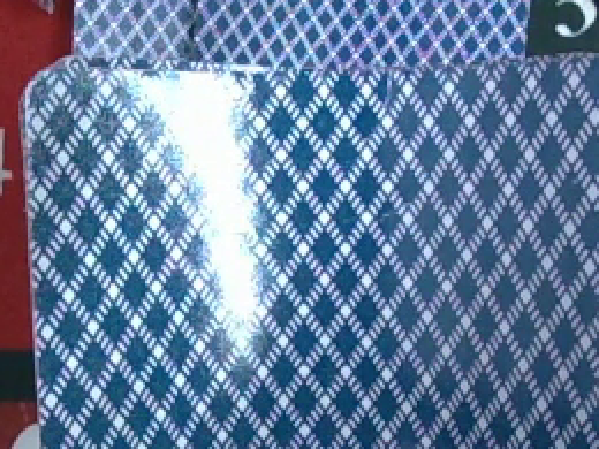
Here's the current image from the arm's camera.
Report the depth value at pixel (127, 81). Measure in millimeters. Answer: 71 millimeters
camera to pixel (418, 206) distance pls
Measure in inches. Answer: 2.9 inches
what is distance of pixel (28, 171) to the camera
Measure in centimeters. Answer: 7.2 centimeters
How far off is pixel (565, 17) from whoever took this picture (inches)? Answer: 6.8 inches
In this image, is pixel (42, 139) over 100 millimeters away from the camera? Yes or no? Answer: No
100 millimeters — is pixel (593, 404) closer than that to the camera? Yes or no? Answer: Yes
